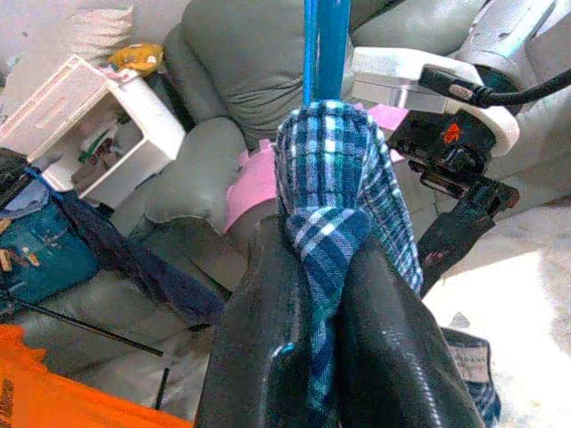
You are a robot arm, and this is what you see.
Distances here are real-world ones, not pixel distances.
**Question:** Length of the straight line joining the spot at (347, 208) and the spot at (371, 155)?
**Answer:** 2 cm

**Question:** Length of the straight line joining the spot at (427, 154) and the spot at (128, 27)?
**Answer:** 141 cm

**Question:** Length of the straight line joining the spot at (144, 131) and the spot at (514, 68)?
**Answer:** 102 cm

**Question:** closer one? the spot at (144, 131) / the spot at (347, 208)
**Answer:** the spot at (347, 208)

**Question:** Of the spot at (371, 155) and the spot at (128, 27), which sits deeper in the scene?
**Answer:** the spot at (128, 27)

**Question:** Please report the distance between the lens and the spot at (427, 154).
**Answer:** 24 cm

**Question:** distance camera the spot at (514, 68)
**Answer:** 22 cm

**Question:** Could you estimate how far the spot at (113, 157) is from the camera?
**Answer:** 110 cm

